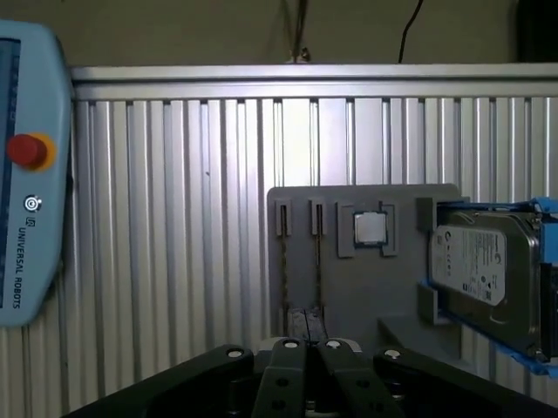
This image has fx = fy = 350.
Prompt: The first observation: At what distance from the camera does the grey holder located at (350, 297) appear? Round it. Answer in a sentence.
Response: The distance from the camera to the grey holder located at (350, 297) is 37 cm.

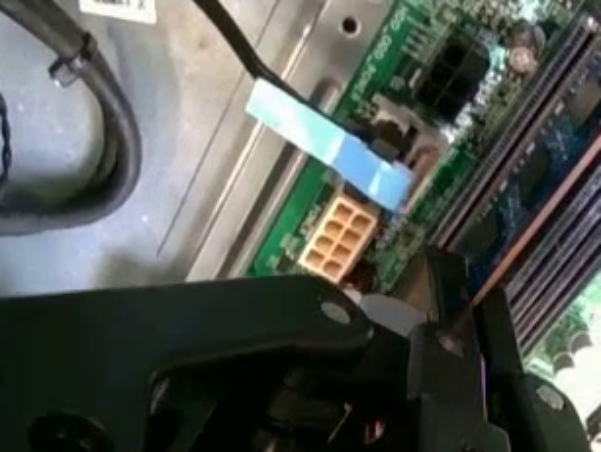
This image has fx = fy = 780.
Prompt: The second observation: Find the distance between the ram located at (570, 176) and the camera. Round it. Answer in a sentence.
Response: The ram located at (570, 176) is at a depth of 15 cm.

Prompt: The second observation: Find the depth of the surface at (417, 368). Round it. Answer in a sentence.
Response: The image puts the surface at (417, 368) at a depth of 11 cm.

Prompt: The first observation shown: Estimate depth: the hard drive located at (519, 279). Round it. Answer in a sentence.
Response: The depth of the hard drive located at (519, 279) is 24 cm.

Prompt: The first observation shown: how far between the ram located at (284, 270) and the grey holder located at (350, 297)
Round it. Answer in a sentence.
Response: The estimated distance from the grey holder located at (350, 297) to the ram located at (284, 270) is 8 cm.

